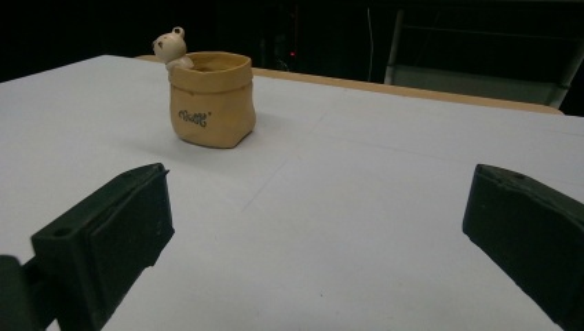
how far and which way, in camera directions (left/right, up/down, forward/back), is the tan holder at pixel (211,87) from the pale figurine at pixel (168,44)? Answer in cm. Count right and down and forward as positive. (3.6, 3.6, 0.4)
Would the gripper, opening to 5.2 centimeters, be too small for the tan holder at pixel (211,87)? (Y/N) Y
